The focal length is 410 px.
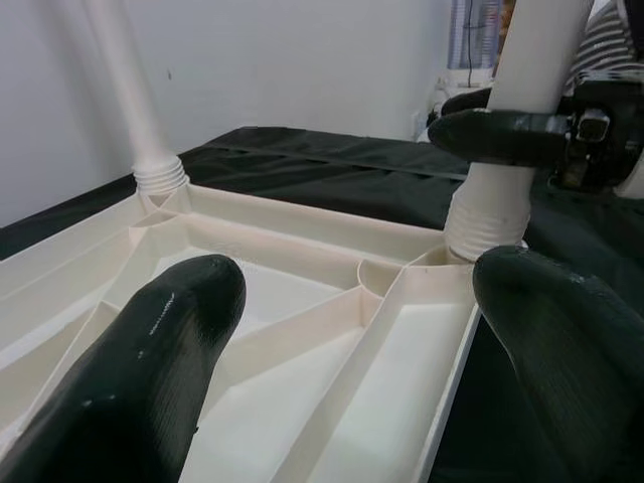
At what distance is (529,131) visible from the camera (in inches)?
7.36

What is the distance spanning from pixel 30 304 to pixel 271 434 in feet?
0.68

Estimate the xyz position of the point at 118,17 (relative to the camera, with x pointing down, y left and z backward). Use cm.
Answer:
(-19.4, 18.3, -34.8)

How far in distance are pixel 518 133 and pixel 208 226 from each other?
0.27 meters

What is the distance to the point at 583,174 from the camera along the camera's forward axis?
18.7cm

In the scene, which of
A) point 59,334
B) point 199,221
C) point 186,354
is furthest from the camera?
point 199,221

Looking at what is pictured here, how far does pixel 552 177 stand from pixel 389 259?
12.1 centimetres

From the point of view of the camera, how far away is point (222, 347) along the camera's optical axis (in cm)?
8.9

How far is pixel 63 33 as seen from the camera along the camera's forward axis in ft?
1.43

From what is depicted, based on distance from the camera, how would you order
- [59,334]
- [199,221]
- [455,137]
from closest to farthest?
[455,137], [59,334], [199,221]

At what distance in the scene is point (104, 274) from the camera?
1.063ft

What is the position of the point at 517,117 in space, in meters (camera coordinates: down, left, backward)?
(-0.058, -0.090, -0.191)

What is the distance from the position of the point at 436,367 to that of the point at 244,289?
0.504 feet

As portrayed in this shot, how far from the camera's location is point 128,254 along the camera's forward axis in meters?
0.34

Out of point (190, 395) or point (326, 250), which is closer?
point (190, 395)

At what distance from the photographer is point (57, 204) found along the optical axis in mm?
459

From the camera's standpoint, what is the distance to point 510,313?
8.4cm

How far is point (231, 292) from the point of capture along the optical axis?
9.0 cm

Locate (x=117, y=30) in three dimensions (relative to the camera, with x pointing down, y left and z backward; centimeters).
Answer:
(-18.2, 18.3, -34.7)

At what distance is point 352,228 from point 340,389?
0.400 ft

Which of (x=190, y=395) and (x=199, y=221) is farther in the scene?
(x=199, y=221)

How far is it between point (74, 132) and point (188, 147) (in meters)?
0.17

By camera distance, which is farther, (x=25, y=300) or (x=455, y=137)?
(x=25, y=300)
